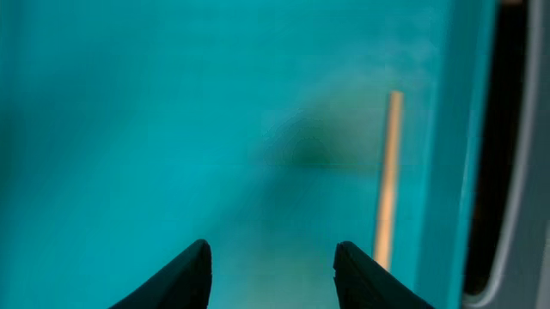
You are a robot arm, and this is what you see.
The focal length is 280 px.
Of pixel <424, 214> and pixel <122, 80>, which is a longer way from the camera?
pixel <122, 80>
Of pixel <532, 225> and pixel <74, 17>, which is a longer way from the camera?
pixel <74, 17>
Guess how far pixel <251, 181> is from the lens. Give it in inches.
6.7 in
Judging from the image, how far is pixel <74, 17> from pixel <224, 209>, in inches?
6.6 in
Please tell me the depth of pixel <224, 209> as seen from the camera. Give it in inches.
6.8 in
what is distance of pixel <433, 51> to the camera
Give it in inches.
6.1 in
